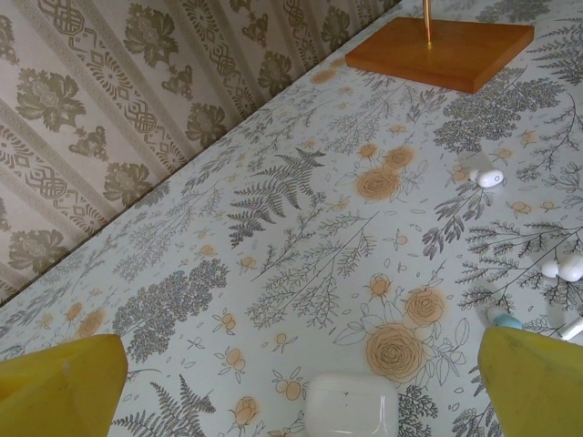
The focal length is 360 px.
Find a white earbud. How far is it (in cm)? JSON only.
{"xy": [486, 177], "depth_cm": 30.8}
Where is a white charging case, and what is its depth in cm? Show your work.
Pixel: (357, 405)
Opposite edges: (306, 404), (397, 404)
Size in the image = 397 − 306 = 91 px
Physical size ≈ 5.8 cm
Distance from the camera = focal length × physical size ÷ size in the image = 360 × 5.8 ÷ 91 = 22.9 cm
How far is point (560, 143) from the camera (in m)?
0.32
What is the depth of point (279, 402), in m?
0.26
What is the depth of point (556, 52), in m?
0.41
